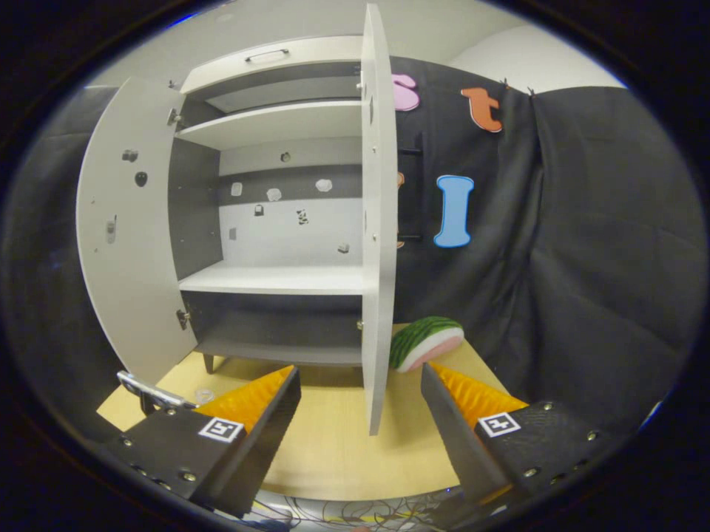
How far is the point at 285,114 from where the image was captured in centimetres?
43.4

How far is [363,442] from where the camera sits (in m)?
0.400

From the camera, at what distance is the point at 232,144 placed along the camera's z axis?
0.597 m

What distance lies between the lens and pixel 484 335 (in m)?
0.999

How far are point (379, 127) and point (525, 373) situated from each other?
1.349m

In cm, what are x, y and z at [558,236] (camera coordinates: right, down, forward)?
(85.6, -15.1, 71.7)

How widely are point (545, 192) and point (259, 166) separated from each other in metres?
1.148

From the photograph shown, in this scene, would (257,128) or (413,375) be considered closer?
(257,128)

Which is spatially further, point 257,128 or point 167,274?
point 257,128

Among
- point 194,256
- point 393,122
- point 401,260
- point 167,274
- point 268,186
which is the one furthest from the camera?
point 401,260

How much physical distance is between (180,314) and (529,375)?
58.70 inches

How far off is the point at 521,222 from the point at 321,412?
106.9 cm

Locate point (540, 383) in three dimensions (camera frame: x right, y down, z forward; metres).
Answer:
(0.921, 0.652, 0.763)

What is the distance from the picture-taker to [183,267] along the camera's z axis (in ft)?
1.731

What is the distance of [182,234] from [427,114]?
36.42 inches

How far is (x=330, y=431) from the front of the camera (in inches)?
17.24

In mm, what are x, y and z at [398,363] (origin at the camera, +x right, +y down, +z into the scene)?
(133, 342, 667)

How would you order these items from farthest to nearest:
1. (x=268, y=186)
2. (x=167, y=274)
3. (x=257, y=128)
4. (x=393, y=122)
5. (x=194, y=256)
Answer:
(x=268, y=186)
(x=194, y=256)
(x=257, y=128)
(x=167, y=274)
(x=393, y=122)

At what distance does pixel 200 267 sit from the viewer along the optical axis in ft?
2.033

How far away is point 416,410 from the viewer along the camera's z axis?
49.8 centimetres

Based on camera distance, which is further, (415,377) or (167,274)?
(415,377)

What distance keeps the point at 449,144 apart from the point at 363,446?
1078 millimetres

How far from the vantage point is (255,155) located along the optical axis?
663 millimetres
